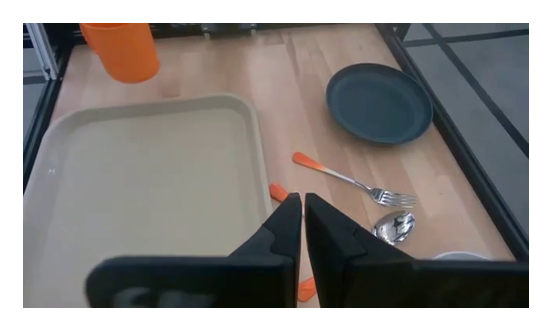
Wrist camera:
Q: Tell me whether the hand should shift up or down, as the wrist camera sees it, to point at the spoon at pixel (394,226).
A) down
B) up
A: A
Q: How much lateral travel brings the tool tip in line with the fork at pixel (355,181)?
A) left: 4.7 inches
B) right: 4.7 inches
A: B
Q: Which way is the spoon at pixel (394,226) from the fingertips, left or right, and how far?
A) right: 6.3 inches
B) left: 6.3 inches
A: A
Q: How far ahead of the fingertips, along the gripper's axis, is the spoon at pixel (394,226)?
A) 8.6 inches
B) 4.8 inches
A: A
